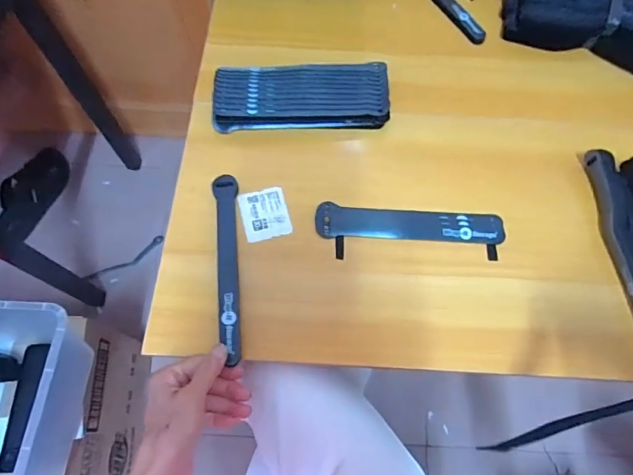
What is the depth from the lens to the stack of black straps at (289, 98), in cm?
50.1
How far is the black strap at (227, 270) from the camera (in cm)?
42.3
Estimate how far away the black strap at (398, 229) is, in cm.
44.9
